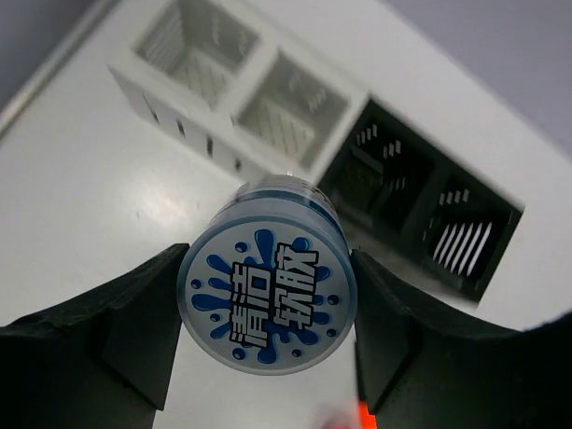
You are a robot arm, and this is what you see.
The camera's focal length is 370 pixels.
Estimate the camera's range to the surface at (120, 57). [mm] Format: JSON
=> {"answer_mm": 278}
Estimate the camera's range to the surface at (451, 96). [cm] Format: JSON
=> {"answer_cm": 49.2}
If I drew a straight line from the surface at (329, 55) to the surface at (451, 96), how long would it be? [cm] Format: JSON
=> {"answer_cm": 17.6}
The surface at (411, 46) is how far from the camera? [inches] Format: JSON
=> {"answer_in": 19.1}
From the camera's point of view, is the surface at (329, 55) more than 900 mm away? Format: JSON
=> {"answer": false}
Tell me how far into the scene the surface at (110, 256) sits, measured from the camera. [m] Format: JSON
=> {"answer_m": 0.386}
